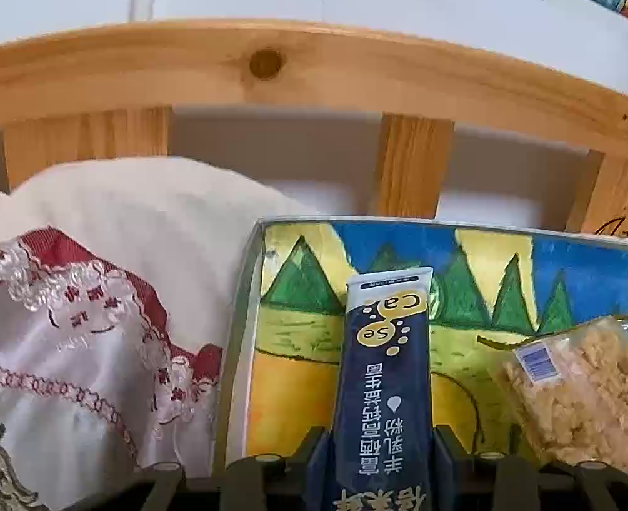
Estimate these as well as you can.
From this vantage point, how far off is the embroidered cream bedcover located at (32, 342)?
18.3 cm
In this image, which is closer: the spot at (523, 30) or the painted tray located at (582, 279)?
the painted tray located at (582, 279)
Measure how much further back the spot at (264, 75) is relative to the spot at (572, 443).
12.4 cm
the depth at the pine bed rail located at (276, 66)?
26.7 cm
How far is the spot at (43, 448) from where the picture was taken?
14.9 cm
the depth at the spot at (177, 303)?
24.7 cm
